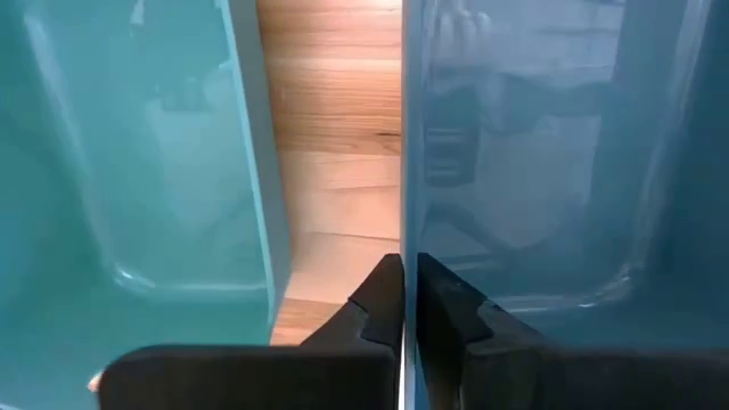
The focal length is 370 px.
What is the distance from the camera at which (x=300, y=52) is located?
17.4 cm

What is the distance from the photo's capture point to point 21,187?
0.575ft

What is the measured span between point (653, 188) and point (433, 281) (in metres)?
0.146

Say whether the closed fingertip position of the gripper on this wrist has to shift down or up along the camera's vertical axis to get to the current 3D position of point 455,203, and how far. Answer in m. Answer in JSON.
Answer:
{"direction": "up", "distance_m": 0.021}

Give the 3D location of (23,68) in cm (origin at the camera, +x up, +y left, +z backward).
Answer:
(6.7, 16.6, -17.7)

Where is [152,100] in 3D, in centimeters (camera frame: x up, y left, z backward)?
(5.6, 11.1, -18.9)

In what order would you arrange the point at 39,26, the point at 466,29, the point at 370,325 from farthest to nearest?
1. the point at 39,26
2. the point at 466,29
3. the point at 370,325

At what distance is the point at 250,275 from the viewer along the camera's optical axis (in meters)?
0.216

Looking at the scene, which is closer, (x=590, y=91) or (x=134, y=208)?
(x=590, y=91)

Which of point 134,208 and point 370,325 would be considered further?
point 134,208

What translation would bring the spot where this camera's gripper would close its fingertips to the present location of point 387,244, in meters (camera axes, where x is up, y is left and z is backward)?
(0.000, 0.000, -0.092)

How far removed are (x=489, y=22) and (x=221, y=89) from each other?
0.127 metres

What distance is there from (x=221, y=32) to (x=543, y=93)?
0.488 ft

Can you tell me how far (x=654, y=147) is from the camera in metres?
0.164

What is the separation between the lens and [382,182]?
0.622ft

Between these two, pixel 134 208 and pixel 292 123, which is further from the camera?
pixel 134 208

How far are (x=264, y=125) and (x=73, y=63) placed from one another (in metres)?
0.108

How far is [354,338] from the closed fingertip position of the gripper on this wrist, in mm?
50

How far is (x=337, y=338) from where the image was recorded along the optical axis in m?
0.061

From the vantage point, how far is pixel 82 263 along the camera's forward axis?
0.205 m

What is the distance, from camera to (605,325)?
175mm

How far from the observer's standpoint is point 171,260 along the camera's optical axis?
220mm

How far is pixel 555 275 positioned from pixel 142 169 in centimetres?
22.6

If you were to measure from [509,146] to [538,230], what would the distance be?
0.044m

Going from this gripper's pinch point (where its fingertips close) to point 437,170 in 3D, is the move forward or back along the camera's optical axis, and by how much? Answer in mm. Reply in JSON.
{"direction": "forward", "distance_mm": 65}

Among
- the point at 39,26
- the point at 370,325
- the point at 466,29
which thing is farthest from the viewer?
the point at 39,26

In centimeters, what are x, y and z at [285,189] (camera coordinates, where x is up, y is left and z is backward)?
(1.1, 4.5, -19.9)
